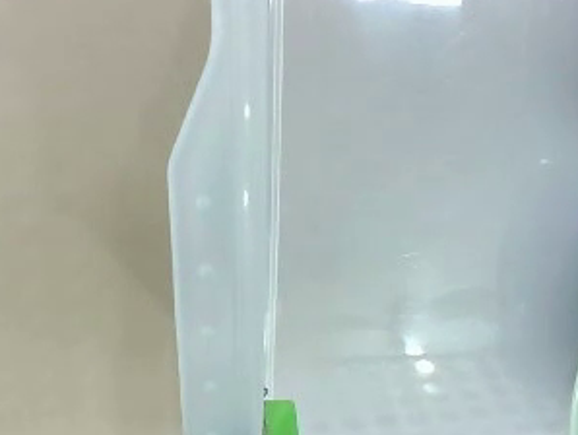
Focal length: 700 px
### Depth check: which is nearer the camera, the spot at pixel (390, 321) or the spot at pixel (249, 434)?
(A) the spot at pixel (249, 434) (B) the spot at pixel (390, 321)
(A)

### How far are the spot at pixel (92, 311) and the spot at pixel (468, 131) from each other?
(A) 5.1 inches (B) 8.1 inches
(A)

### Estimate how far from the lens the spot at pixel (487, 408) is.
(A) 6.2 inches (B) 9.5 inches
(B)

